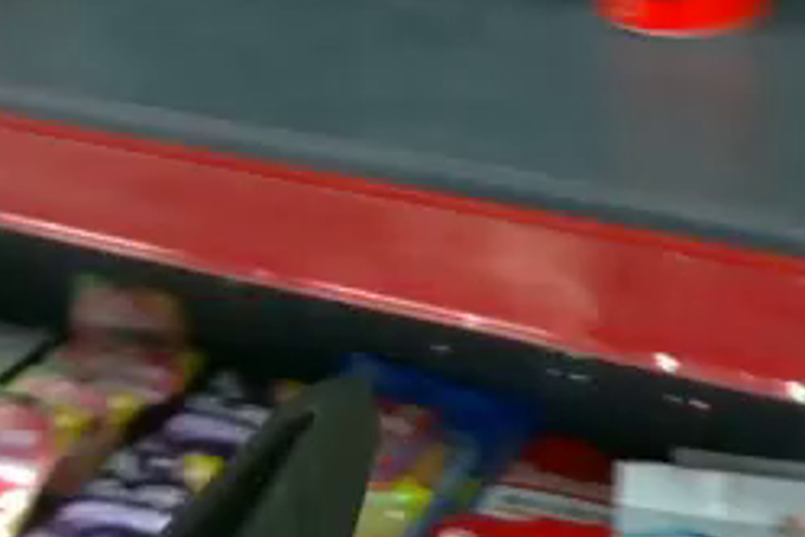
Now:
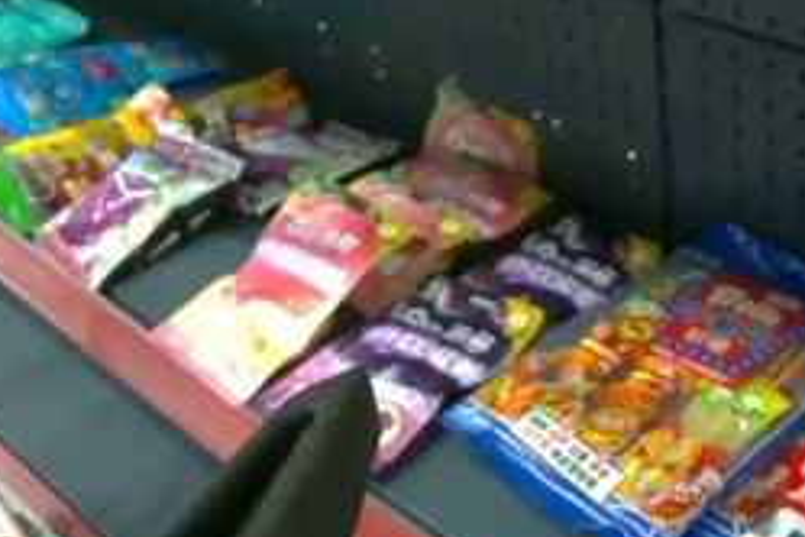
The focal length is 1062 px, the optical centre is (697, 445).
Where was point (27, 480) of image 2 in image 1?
out of view
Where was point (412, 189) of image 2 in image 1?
[73, 374]
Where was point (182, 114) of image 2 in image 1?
out of view
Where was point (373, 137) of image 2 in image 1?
[22, 327]
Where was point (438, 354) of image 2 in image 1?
[133, 516]
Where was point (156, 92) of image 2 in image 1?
out of view
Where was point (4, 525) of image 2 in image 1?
out of view
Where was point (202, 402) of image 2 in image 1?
out of view
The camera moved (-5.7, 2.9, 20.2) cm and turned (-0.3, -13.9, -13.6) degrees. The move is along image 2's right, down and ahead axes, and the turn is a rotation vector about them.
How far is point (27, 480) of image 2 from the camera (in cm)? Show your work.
Match in image 1: out of view, so can't triangulate
Estimated depth ≈ 112.3 cm
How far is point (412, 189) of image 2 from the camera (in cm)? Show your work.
Match in image 1: (73, 374)
Lens distortion: small
Without the rotation = (73, 374) rotated by (0.3, 13.9, 13.6) degrees = (410, 274)
Disparity in y = 274 - 189 = 85 px
Pixels from centre = 274 - 445 = -171 px
Depth = (focal length * move down - pixels from centre * move ahead) / disparity = (1062 * 2.9 - (-171) * 20.2) / 85 = (3079.8 - (-3454.2)) / 85 = 6534 / 85 = 76.9 cm
